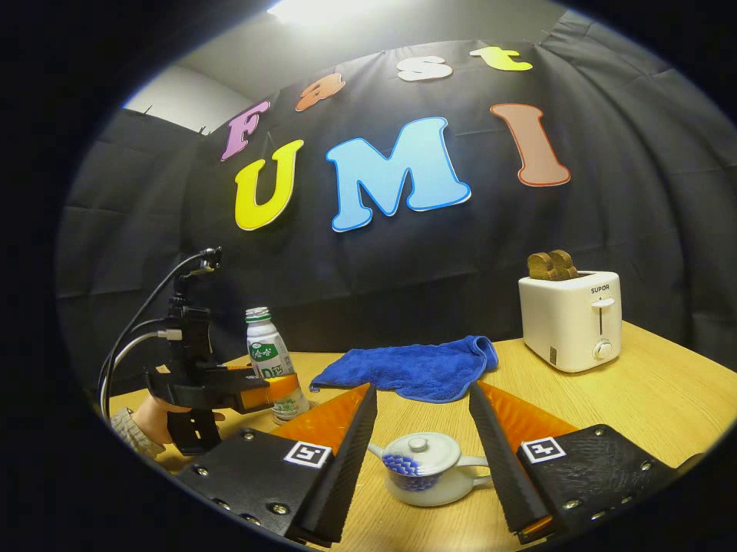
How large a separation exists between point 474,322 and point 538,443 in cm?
49.7

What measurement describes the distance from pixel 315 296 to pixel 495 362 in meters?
0.486

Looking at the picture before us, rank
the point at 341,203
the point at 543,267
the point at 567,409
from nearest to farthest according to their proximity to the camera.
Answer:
the point at 567,409 < the point at 543,267 < the point at 341,203

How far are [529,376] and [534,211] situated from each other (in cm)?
41.8

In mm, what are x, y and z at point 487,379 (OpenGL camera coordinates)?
(183, -188, -325)

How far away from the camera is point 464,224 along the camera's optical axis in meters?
0.514

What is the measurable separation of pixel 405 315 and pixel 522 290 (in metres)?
0.276

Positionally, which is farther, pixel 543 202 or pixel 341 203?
pixel 341 203

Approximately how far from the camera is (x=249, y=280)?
76.5 centimetres

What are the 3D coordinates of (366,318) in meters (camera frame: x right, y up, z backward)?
(-0.007, -0.121, -0.612)

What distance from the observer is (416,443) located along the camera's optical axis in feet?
0.390

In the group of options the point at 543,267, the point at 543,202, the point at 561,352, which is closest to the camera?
the point at 561,352

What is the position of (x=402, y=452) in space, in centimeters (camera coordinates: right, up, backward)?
(1.5, -12.8, -11.8)

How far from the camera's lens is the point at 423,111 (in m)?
0.551

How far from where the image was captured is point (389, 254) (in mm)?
579

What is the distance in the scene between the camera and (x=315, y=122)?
2.232 ft

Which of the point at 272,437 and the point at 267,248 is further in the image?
the point at 267,248

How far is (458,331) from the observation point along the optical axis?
1.726 ft

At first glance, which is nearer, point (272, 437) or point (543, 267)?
point (272, 437)

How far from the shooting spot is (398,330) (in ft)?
1.909

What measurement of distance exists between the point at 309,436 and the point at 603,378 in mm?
357

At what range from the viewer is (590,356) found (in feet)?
0.708

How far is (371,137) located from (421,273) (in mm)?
460
